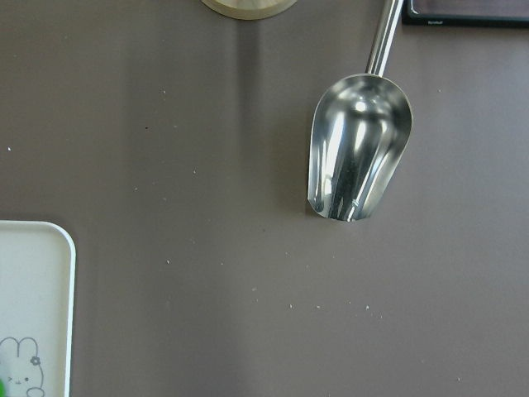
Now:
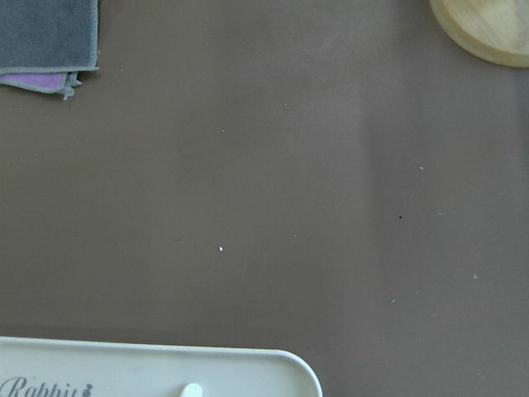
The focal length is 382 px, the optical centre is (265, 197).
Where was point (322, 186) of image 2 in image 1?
[90, 102]
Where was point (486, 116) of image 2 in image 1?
[214, 55]
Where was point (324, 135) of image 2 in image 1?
[94, 63]
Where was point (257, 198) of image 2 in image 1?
[39, 110]
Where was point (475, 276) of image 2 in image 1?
[195, 172]
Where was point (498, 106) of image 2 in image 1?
[223, 48]
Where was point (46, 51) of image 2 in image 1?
out of view
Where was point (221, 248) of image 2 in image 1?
[9, 148]
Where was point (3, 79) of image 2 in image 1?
out of view
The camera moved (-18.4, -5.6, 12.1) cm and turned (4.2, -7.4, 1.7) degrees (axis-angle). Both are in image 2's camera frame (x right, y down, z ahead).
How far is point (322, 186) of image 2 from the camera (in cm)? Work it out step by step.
Same point in image 1: (90, 102)
Lens distortion: small
Without the rotation = (90, 102) rotated by (-4.2, 7.4, -1.7) degrees = (147, 139)
Disparity in x = 147 - 322 = -175 px
Pixels from centre = 147 - 265 = -118 px
Depth = (focal length * move right - pixels from centre * move ahead) / disparity = (382 * (-18.4) - (-118) * 12.1) / (-175) = (-7028.8 - (-1427.8)) / (-175) = -5601 / (-175) = 32.0 cm
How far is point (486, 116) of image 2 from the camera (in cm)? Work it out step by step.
Same point in image 1: (214, 55)
Lens distortion: small
Without the rotation = (214, 55) rotated by (-4.2, 7.4, -1.7) degrees = (261, 88)
Disparity in x = 261 - 486 = -225 px
Pixels from centre = 261 - 265 = -4 px
Depth = (focal length * move right - pixels from centre * move ahead) / disparity = (382 * (-18.4) - (-4) * 12.1) / (-225) = (-7028.8 - (-48.4)) / (-225) = -6980.4 / (-225) = 31.0 cm
